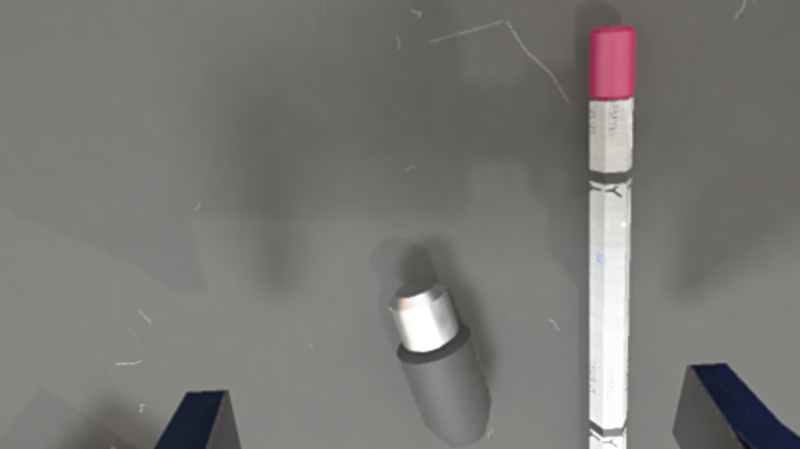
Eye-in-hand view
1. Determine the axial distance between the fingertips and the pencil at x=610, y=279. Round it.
1 in
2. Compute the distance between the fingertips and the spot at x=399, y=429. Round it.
2 in
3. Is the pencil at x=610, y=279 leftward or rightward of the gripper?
right
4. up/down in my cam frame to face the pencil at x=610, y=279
up
